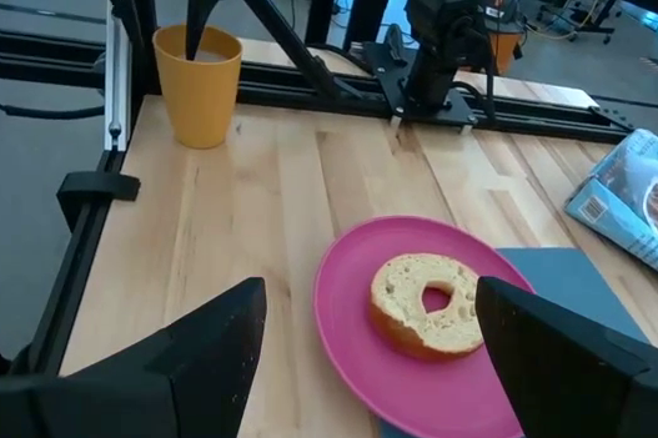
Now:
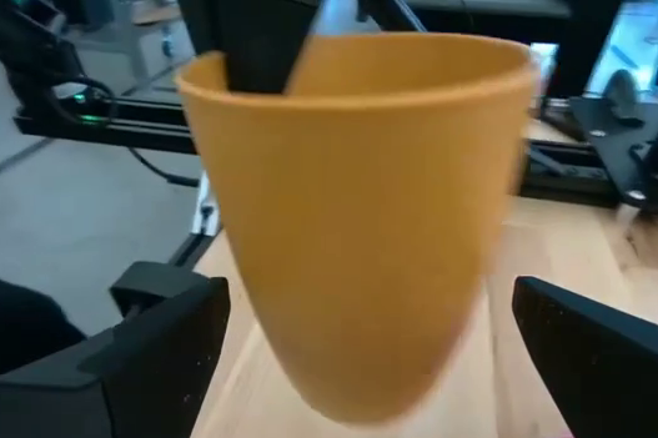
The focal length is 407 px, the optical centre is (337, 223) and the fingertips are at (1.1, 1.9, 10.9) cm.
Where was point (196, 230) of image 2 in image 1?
[108, 147]
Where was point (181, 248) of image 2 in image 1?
[103, 160]
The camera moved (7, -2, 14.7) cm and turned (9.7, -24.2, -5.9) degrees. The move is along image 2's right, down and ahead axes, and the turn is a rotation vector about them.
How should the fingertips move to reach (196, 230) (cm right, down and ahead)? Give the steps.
Match in image 1: (108, 147)
Lens distortion: small
Without the rotation = (108, 147) rotated by (-9.7, 24.2, 5.9) degrees = (307, 211)
Disparity in x = 307 - 196 = 111 px
Pixels from centre = 307 - 337 = -30 px
Depth = (focal length * move right - pixels from centre * move ahead) / disparity = (407 * 7 - (-30) * 14.7) / 111 = (2849 - (-441)) / 111 = 3290 / 111 = 29.6 cm
Right of the camera = (x - centre x) * depth / focal length = (196 - 337) * 29.6 / 407 = -10.3 cm
Down from the camera = (y - centre y) * depth / focal length = (230 - 223) * 29.6 / 407 = 0.5 cm
Offset = (right, down, depth) - fingertips = (-10.3, 0.5, 29.6) - (1.1, 1.9, 10.9) = (-11.4, -1.4, 18.7) cm
Between the fingers? no
